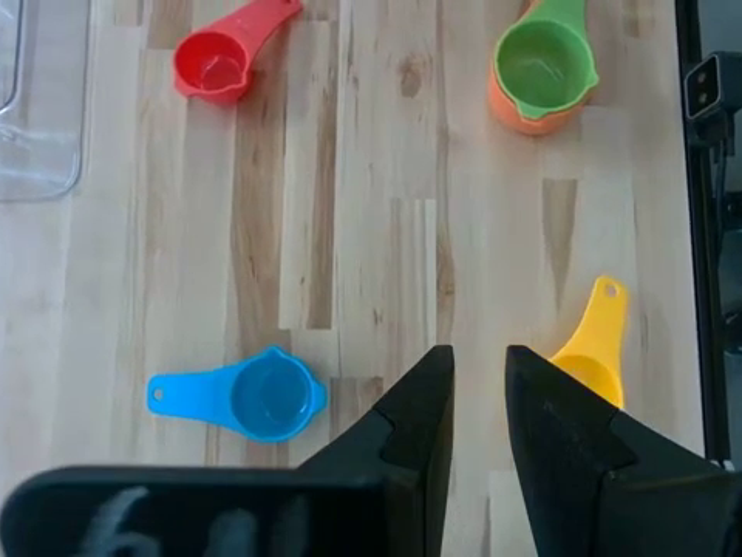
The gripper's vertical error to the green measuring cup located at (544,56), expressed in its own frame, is 9.2 cm up.
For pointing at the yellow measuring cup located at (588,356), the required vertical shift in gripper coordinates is down.
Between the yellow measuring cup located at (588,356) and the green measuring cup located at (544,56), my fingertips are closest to the yellow measuring cup.
